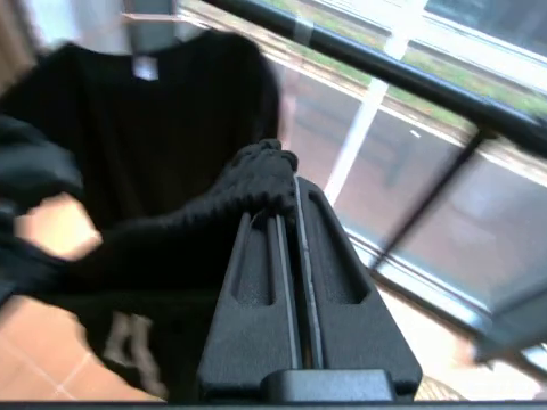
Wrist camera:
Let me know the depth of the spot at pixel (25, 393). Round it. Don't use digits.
One hundred twelve centimetres
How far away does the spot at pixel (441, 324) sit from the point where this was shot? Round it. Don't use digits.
One hundred thirty-eight centimetres
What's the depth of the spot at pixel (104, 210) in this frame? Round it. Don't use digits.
Seventy-five centimetres
